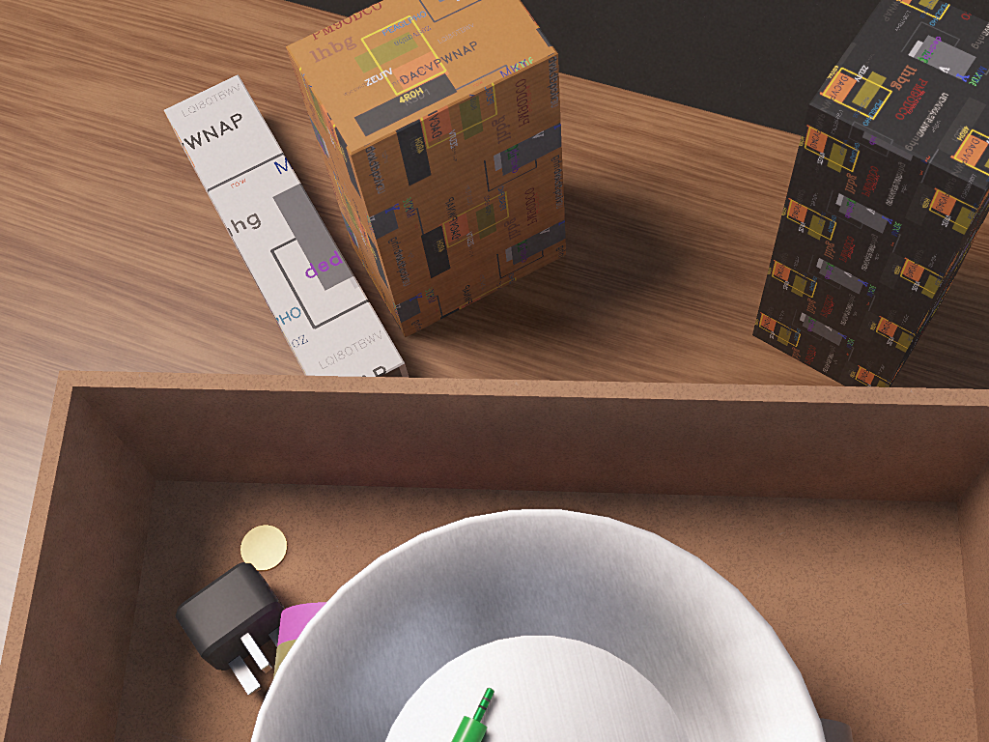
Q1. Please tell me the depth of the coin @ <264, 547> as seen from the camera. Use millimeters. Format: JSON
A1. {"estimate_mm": 645}

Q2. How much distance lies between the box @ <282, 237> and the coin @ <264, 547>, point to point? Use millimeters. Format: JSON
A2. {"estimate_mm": 155}

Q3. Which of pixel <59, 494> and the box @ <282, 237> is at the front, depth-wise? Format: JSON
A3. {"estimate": "pixel <59, 494>"}

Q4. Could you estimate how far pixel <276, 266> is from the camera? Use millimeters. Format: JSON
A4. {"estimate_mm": 672}

